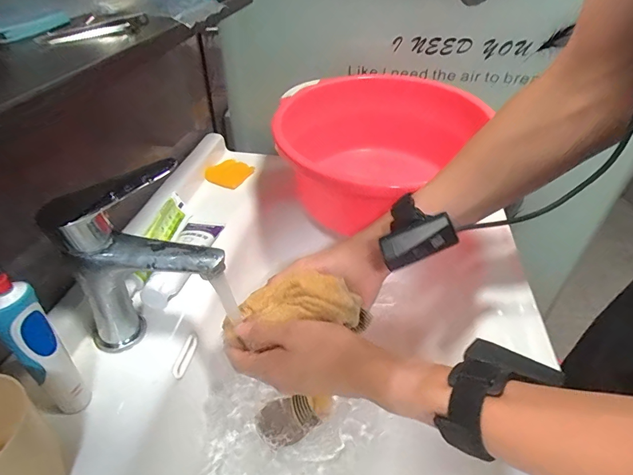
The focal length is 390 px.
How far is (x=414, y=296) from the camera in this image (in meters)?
0.578

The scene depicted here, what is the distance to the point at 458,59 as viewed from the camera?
24.28 inches

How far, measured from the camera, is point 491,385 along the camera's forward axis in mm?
252

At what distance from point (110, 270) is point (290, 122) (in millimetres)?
347

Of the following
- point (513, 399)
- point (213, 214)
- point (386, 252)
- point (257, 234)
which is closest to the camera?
point (513, 399)

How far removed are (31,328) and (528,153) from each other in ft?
1.362

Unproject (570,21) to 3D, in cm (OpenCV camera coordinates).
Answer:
(36.5, -31.0, 56.3)

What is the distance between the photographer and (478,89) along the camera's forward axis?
2.094 ft

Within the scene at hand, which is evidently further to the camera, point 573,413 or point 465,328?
point 465,328

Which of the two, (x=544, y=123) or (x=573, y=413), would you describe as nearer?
(x=573, y=413)

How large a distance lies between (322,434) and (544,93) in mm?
413

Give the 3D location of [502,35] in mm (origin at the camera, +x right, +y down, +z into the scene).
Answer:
(280, -304, 590)

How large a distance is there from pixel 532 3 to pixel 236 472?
72.4cm

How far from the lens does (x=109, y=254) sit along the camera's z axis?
330 mm

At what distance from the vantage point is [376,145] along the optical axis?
2.240 feet

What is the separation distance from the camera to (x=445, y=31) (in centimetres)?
60.0

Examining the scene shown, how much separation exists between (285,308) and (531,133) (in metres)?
0.280

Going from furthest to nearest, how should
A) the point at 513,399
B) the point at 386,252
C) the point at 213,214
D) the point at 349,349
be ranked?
the point at 213,214 > the point at 386,252 > the point at 349,349 > the point at 513,399

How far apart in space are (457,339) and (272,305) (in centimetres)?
22.3

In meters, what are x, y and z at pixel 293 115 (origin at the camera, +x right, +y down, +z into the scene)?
(-0.034, -0.182, 0.585)

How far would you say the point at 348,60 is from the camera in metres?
1.005

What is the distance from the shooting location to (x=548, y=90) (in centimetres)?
32.6

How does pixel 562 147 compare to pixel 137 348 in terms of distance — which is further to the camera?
pixel 137 348
